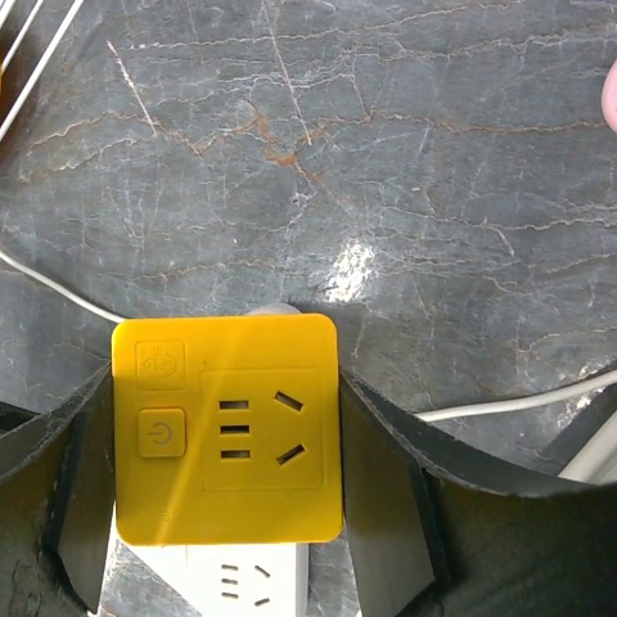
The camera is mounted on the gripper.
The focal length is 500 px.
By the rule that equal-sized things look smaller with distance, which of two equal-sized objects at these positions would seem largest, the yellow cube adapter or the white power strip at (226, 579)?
The yellow cube adapter.
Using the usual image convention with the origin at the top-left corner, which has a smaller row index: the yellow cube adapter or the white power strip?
The yellow cube adapter.
